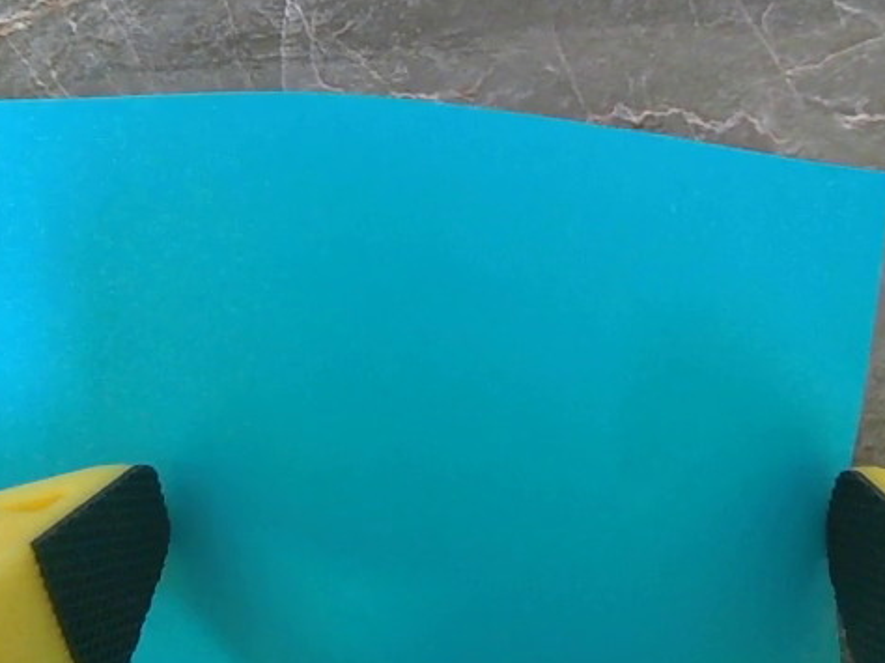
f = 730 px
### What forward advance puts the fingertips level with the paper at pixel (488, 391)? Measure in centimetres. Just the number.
0.9

